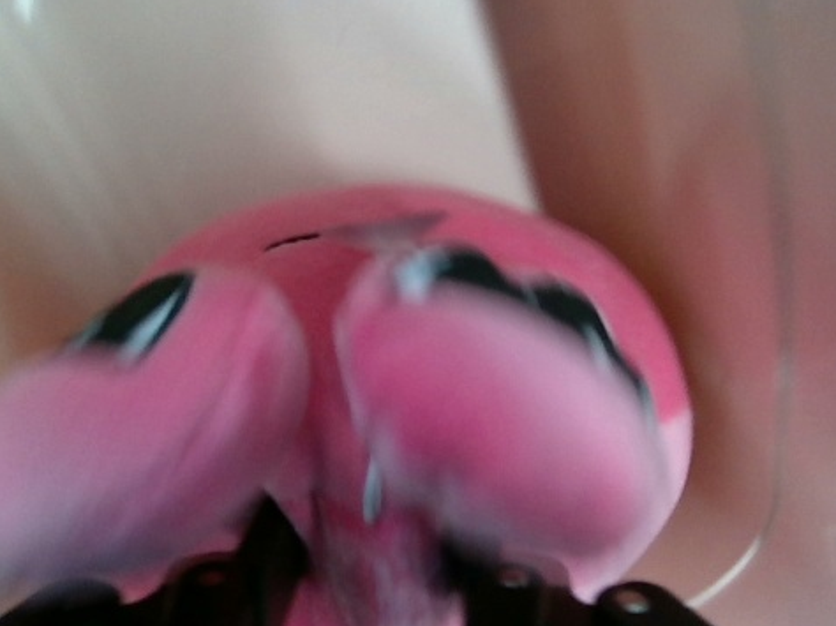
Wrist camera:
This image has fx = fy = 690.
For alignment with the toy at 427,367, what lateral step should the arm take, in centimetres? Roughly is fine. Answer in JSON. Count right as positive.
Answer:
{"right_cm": 1}
